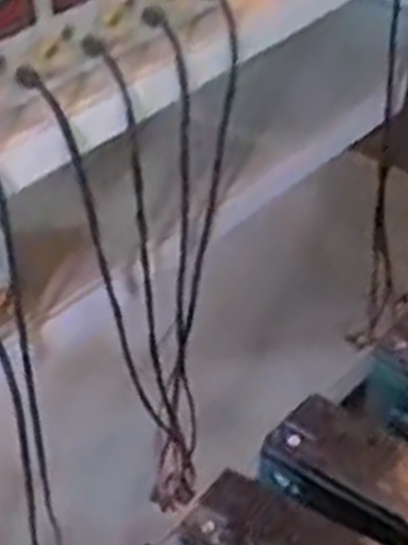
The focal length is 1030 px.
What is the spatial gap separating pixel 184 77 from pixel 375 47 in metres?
0.475

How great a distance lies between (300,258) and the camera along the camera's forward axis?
176.0cm

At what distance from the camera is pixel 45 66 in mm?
1143

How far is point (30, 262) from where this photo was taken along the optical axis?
4.033 ft

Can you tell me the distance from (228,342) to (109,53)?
2.440 ft

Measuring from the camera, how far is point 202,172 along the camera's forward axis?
132.0cm

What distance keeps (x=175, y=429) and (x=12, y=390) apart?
0.331 metres

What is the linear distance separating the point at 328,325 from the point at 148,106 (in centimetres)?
78.0

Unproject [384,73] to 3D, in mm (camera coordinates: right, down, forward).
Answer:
(275, -300, 1651)

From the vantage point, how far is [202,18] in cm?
127.1

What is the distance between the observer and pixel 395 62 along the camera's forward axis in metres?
1.648

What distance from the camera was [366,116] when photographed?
173.1 centimetres

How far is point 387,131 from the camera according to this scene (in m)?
1.745

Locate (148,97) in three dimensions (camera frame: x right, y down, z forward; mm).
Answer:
(-63, -194, 1198)

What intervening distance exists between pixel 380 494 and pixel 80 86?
1.870 ft

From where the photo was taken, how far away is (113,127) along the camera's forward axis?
45.99 inches

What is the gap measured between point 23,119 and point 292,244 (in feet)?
2.408

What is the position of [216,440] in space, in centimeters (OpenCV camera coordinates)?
(2.3, 30.6, 186.7)
